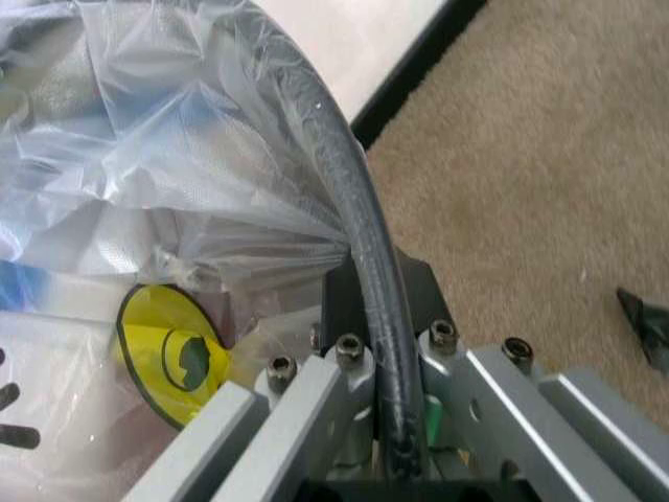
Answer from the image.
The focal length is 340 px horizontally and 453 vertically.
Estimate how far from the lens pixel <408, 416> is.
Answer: 8 centimetres.
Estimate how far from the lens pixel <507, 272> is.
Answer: 37 centimetres.
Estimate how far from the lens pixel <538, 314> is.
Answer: 34 centimetres.
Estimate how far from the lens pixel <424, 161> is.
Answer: 47 centimetres.
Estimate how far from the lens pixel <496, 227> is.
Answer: 39 centimetres.
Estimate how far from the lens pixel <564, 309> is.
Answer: 33 centimetres.
